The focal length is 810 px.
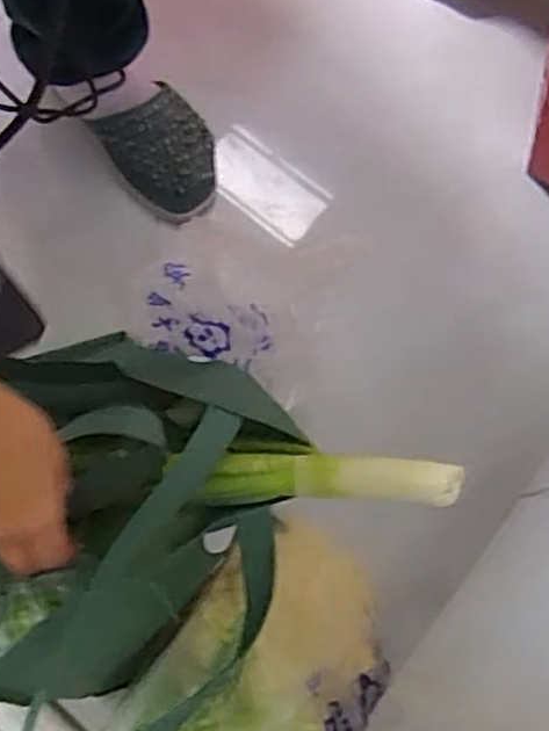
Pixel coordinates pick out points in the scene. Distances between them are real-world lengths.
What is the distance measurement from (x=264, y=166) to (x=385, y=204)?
16.4 centimetres

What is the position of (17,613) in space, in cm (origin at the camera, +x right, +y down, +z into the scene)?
(-17.4, 16.7, 54.5)

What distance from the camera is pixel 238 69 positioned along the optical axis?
40.27 inches

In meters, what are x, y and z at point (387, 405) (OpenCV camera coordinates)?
(0.138, 0.048, 1.028)

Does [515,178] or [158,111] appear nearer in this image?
[158,111]

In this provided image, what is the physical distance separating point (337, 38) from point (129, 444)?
674 millimetres

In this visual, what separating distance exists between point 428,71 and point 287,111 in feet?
0.595

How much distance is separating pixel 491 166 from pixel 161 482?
0.652m

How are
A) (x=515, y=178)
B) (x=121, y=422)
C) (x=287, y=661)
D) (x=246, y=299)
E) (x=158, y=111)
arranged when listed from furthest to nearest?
(x=515, y=178), (x=158, y=111), (x=246, y=299), (x=287, y=661), (x=121, y=422)

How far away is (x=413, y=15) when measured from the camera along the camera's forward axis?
3.251 feet

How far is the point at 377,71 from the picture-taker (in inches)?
39.97

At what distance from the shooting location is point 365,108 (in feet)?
3.375

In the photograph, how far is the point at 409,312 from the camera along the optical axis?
103.1cm

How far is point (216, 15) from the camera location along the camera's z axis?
100.2cm

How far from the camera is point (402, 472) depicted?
1.743 feet

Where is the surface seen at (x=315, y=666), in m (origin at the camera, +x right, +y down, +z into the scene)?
(0.027, 0.210, 0.592)

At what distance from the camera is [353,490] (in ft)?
1.751

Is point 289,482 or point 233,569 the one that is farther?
point 233,569

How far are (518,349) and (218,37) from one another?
0.536m

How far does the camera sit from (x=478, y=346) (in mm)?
1000

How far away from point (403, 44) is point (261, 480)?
0.684 metres

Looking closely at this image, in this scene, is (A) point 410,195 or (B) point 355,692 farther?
(A) point 410,195

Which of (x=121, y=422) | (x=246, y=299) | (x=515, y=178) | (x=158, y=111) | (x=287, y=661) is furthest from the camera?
(x=515, y=178)
